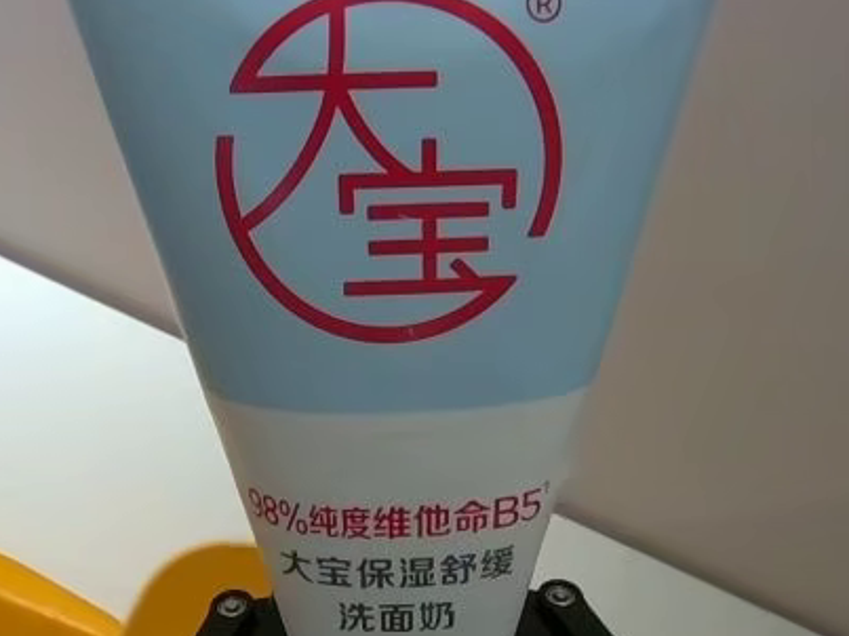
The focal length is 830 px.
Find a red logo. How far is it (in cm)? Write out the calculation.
Location: (445, 276)
Edge pixels: (215, 163), (561, 163)
Apparent size = 561 − 215 = 346 px
Physical size ≈ 3.1 cm
Depth = focal length × physical size ÷ apparent size = 830 × 3.1 ÷ 346 = 7.4 cm
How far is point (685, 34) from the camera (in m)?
0.075
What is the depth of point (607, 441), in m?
0.406
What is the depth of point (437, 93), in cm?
7.1
